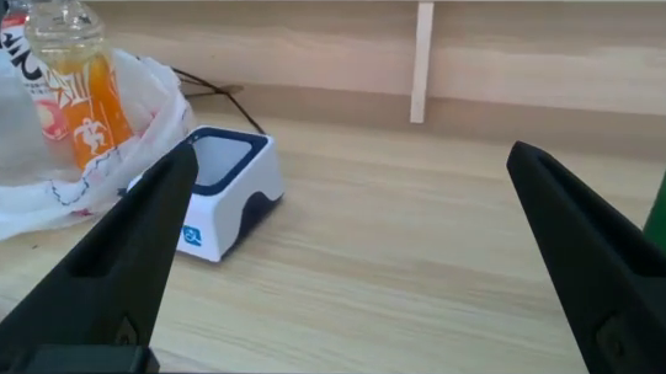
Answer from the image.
I'm trying to figure out if the spot at pixel (331, 36) or the spot at pixel (369, 295) is closer to the camera. Which? Use a full sentence.
Between the spot at pixel (369, 295) and the spot at pixel (331, 36), the nearer to the camera turns out to be the spot at pixel (369, 295).

Please identify which of the spot at pixel (442, 310) and the spot at pixel (351, 28) is nearest the camera. Use a full sentence.
Checking the spot at pixel (442, 310) against the spot at pixel (351, 28), the one with less depth is the spot at pixel (442, 310).

I'd like the distance from the camera to the spot at pixel (177, 276). Use a full sentence.
The spot at pixel (177, 276) lies at roughly 33.6 cm from the camera.

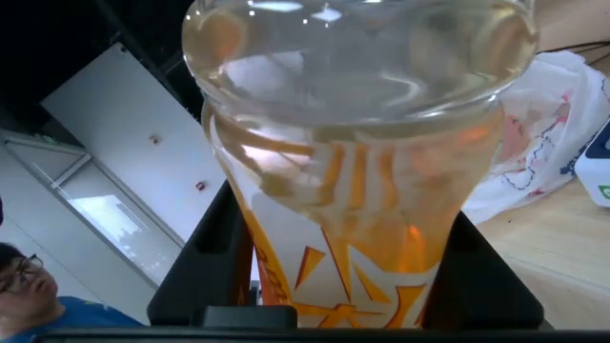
I'm trying to figure out if the spot at pixel (578, 165) or the spot at pixel (500, 208) is closer to the camera. Which? Use a full sentence.
Between the spot at pixel (500, 208) and the spot at pixel (578, 165), the nearer to the camera turns out to be the spot at pixel (578, 165).

I'd like the distance from the camera to the spot at pixel (535, 160). Use a full sentence.
The spot at pixel (535, 160) lies at roughly 38.6 cm from the camera.

